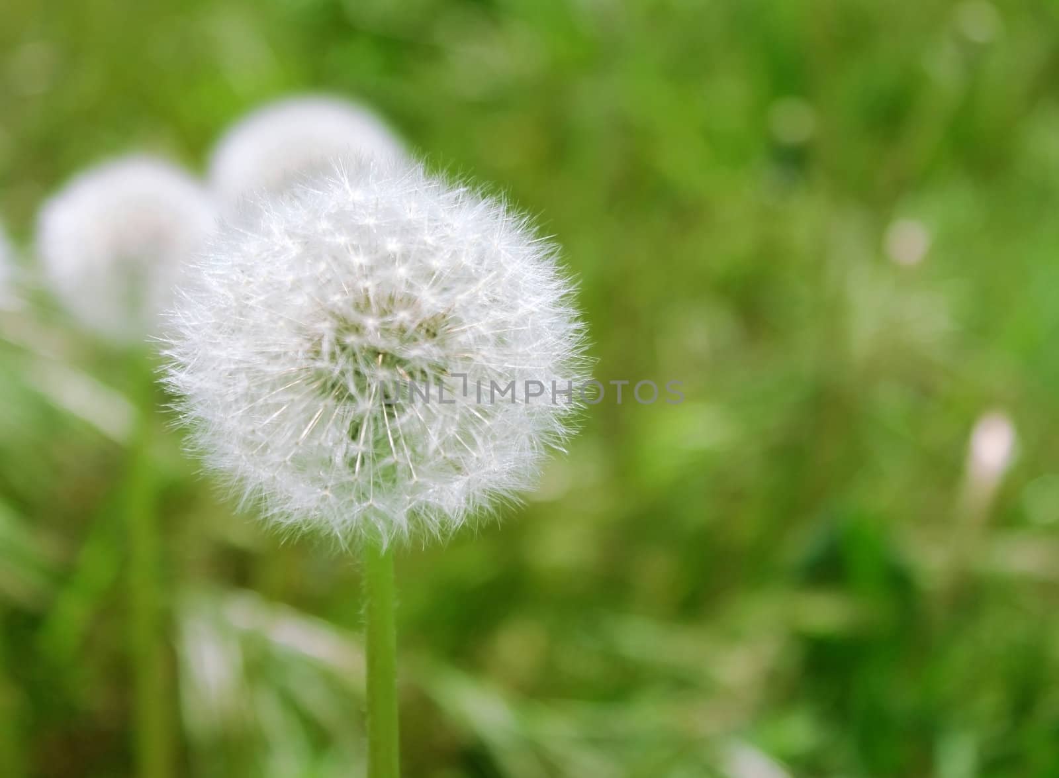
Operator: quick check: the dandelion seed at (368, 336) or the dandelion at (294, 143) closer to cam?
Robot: dandelion seed
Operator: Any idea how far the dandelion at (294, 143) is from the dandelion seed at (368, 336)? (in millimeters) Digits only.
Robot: 134
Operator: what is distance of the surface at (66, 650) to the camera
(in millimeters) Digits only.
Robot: 313
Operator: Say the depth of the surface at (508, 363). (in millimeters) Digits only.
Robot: 188
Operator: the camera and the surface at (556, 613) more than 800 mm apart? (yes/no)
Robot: No.
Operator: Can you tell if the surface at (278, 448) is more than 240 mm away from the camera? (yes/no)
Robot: No.
